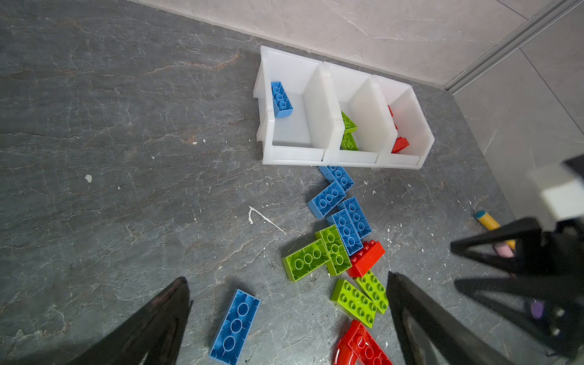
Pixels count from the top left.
Along the approach direction, how far is the blue lego at (339,218) past the fingertips? Close to 208 millimeters.
Which is closer to your fingertips, the green lego at (353,302) or the blue brick at (234,330)? The blue brick is the closer one.
Which side of the fingers is the blue lego at (339,218) on, and how far over? Close to 83 millimeters right.
